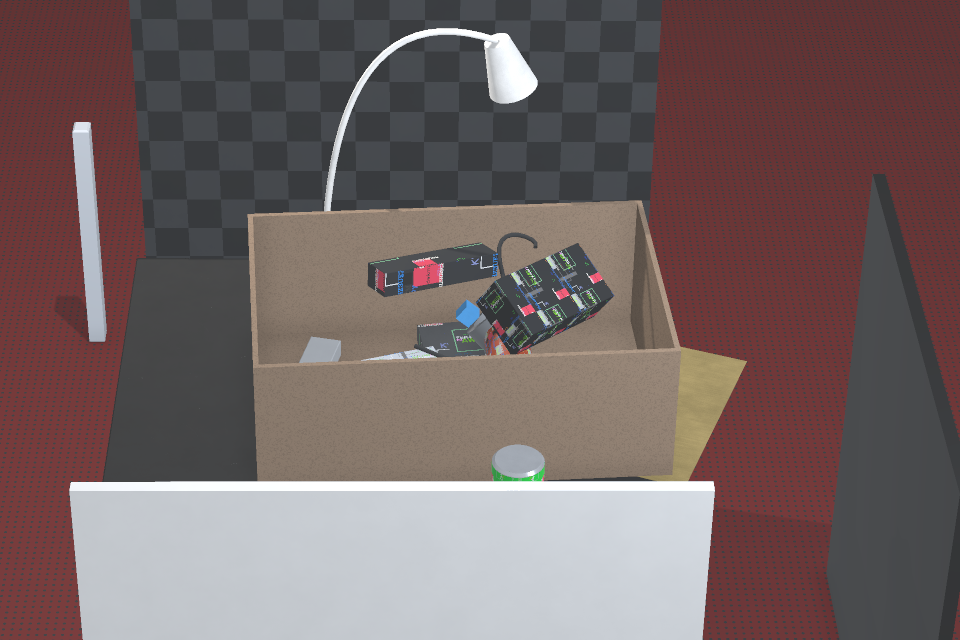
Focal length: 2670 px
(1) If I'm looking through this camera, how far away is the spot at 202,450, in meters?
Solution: 3.91 meters.
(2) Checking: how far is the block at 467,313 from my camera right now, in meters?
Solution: 4.06 meters.
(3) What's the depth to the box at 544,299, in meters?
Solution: 3.86 meters.
